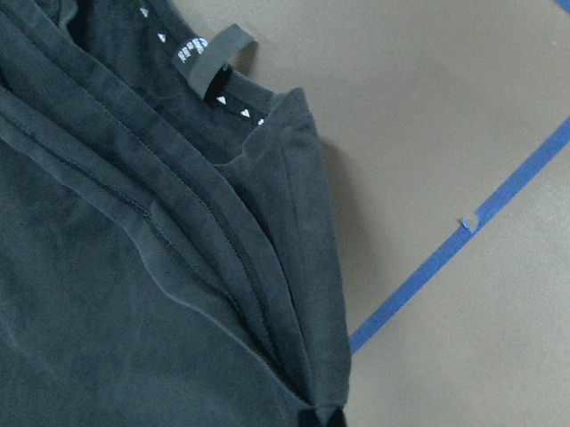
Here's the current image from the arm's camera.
**Question:** which one is more distant the hem layers at 268,294 or pixel 510,94
**Answer:** pixel 510,94

**Question:** What is the depth separation between pixel 294,304 and pixel 244,94, the farther of the two in millimetres? Roughly is fine. Number only.
**Answer:** 57

**Question:** Please tell me the depth of pixel 132,197 as seen from the camera. [millimetres] Roughly is fine. Number only.
**Answer:** 251

**Question:** From where this photo was taken, how far away is pixel 531,193 in millimetres? Roughly is fine. Number only.
**Answer:** 246

**Question:** Guess how far pixel 516,189 is from the lens. [millimetres] Roughly is fine. Number only.
**Answer:** 247

**Question:** Compute the norm of the vector from pixel 531,193 to the hem layers at 268,294. [millimetres] Roughly is fine. Number only.
**Answer:** 168

**Question:** Less than 150 millimeters between the lens and pixel 352,97? Return a boolean.
**Answer:** False

